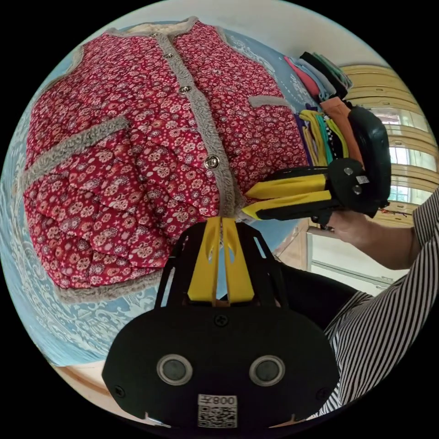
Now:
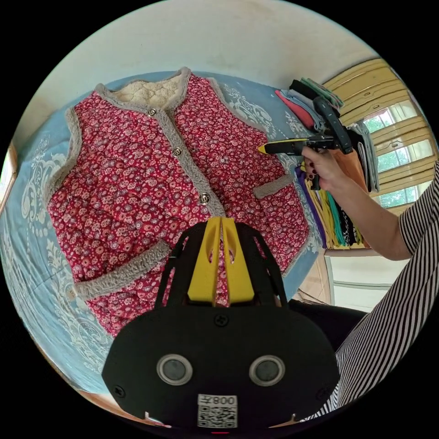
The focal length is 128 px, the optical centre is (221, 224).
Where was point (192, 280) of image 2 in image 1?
on the gripper
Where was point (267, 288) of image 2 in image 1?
on the gripper
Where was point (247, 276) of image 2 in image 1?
on the gripper
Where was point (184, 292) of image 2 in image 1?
on the gripper
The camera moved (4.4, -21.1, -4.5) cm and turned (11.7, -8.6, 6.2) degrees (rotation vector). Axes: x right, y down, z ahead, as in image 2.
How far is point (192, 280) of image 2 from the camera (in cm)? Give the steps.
In image 1: it moves with the camera, so can't triangulate
Depth by eye ≈ 7.0 cm
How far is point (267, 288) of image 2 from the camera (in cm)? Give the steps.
In image 1: it moves with the camera, so can't triangulate
Depth by eye ≈ 6.5 cm
